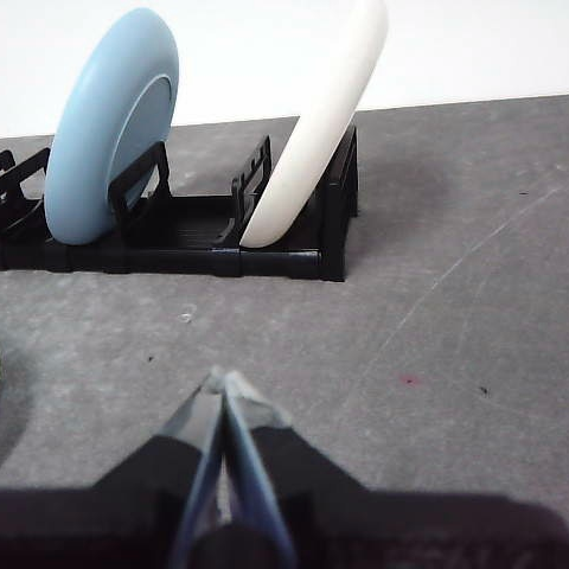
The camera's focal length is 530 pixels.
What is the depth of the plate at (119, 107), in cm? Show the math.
Actual size ≈ 18.1 cm
Edge pixels: (57, 239), (164, 24)
Size in the image = √((164 - 57)² + (239 - 24)²) = 240 px
Depth = focal length × actual size / size in the image = 530 × 18.1 / 240 = 40.0 cm
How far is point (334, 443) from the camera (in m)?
0.268
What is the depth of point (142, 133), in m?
0.433
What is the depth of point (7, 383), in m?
0.349
